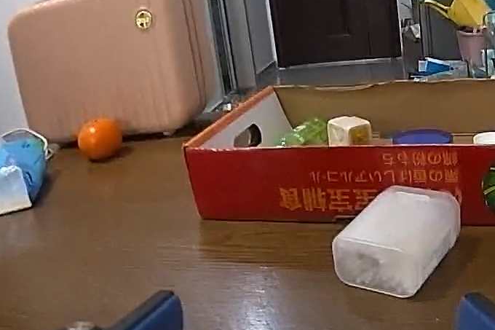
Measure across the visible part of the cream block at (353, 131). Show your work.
Real size: about 5.0 cm
Edge pixels: (327, 131), (372, 131)
Size in pixels = 372 - 327 = 45 px
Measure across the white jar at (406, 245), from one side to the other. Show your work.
Real size: about 6.7 cm
Edge pixels: (361, 210), (435, 268)
Size in pixels = sqrt((435 - 361)^2 + (268 - 210)^2) = 94 px
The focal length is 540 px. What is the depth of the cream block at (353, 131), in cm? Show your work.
Depth = focal length * real size / size in pixels = 540 * 5.0 / 45 = 60.0 cm
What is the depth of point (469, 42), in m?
2.705
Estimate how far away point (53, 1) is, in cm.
70.7
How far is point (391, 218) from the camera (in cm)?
37.1
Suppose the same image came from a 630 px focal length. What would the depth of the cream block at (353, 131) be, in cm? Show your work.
Depth = focal length * real size / size in pixels = 630 * 5.0 / 45 = 70.0 cm
